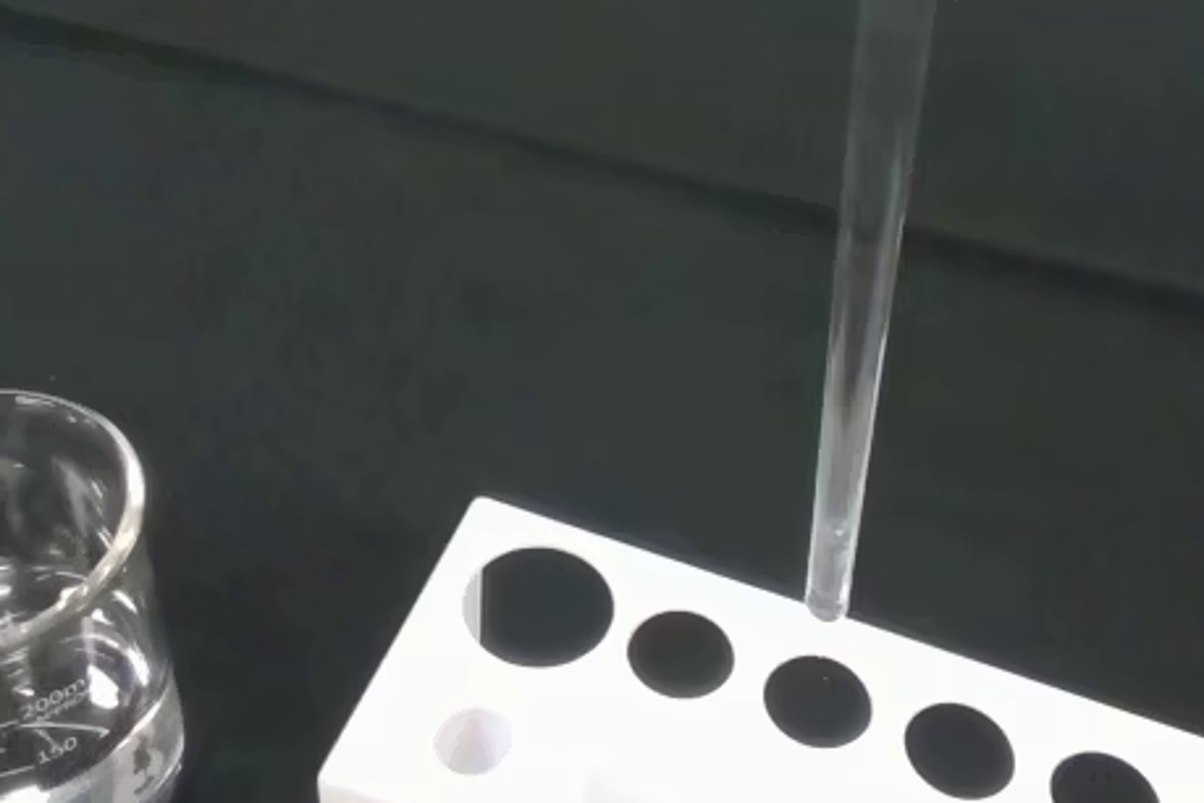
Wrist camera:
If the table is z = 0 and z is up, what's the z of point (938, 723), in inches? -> around 3.0 in
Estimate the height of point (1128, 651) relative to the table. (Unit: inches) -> around 0.0 in
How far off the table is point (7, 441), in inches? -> around 3.4 in
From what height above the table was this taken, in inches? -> around 14.3 in
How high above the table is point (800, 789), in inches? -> around 3.4 in
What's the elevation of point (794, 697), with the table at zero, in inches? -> around 3.1 in
